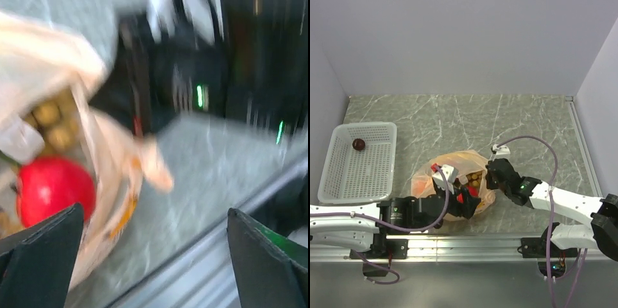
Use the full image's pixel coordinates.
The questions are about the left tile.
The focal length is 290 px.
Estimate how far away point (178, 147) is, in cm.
42.3
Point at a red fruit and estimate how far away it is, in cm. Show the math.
Position in the image: (52, 188)
Edge pixels: (17, 194), (94, 185)
Apparent span = √((94 - 17)² + (194 - 185)²) = 78 px
Real span ≈ 7.1 cm
Distance from the camera = focal length · real span / apparent span = 290 · 7.1 / 78 = 26.4 cm
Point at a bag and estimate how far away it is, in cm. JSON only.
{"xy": [19, 74], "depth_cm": 25.5}
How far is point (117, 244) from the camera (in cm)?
34.2
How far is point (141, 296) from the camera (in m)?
0.335
